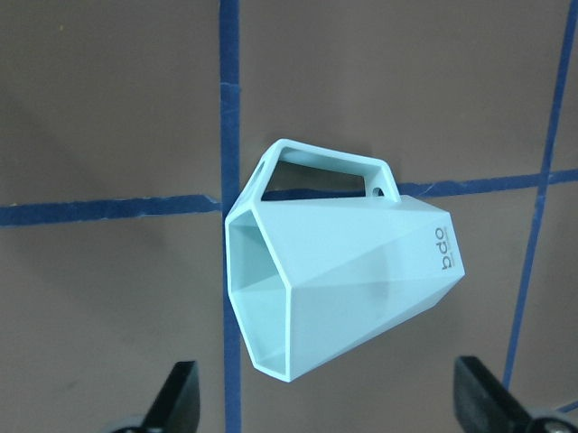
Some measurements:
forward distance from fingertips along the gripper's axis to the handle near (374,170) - 8.5 centimetres
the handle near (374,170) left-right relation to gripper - Right
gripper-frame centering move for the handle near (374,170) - 3.4 centimetres right, then 7.5 centimetres up
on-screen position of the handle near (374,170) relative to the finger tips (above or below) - Above
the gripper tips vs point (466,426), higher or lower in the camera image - Higher
